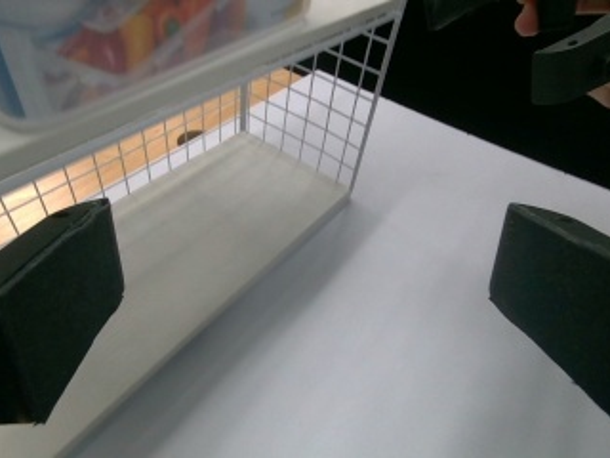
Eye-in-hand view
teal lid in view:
no
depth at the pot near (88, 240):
pot not visible
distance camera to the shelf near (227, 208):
390 millimetres
